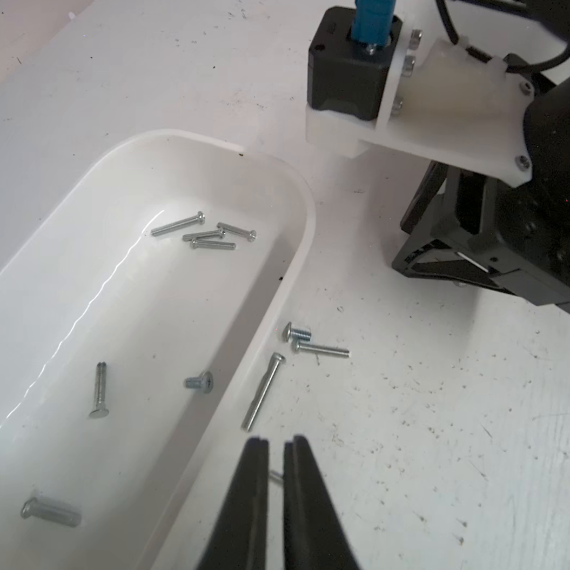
1. Approach-axis distance from fingertips to the shallow white plastic storage box seen at 181,135, please. (in mm) Just the number.
191
2. side-to-side offset of the shallow white plastic storage box seen at 181,135 from fingertips
(in mm) Just the number. Use signs: + is right.
-65
3. Measure how far the shallow white plastic storage box seen at 181,135 sits above or below the gripper's centerline in the wrist view. (in mm) Just the number. Count down as positive.
-38
